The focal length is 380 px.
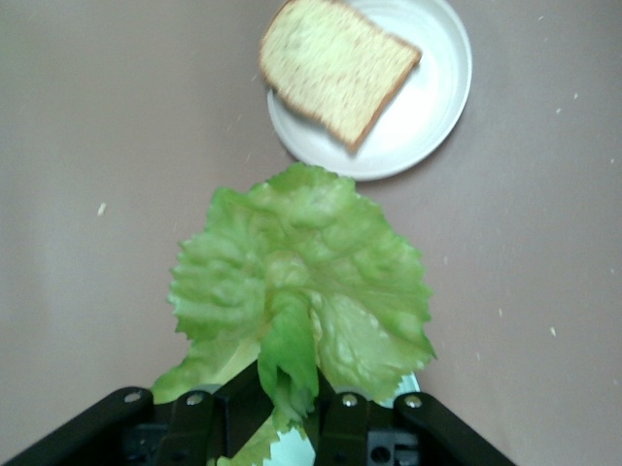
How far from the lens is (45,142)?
49.4 cm

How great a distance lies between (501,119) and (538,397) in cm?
26.1

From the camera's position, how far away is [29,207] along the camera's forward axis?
49.6 centimetres

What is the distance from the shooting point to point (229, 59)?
1.414 ft

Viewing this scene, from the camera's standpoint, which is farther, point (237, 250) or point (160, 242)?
point (160, 242)

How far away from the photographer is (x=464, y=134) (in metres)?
0.366

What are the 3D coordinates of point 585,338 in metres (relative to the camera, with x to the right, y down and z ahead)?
(0.243, 0.093, 0.333)

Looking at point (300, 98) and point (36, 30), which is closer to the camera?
point (300, 98)

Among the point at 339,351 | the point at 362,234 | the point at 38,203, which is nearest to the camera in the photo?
the point at 339,351

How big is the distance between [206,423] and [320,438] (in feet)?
0.096

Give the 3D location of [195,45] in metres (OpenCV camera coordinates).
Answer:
(-0.140, -0.225, 0.443)

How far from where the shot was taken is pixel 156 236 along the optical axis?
1.464 feet

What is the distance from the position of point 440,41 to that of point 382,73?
6.4cm

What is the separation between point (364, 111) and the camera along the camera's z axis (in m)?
0.367

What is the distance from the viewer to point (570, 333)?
0.336m

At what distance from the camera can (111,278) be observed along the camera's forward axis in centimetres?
46.0

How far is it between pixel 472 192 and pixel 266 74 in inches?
9.18

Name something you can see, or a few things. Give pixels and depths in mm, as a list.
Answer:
- beige plate (414, 125): 368 mm
- bread slice (336, 63): 366 mm
- lettuce leaf (296, 297): 157 mm
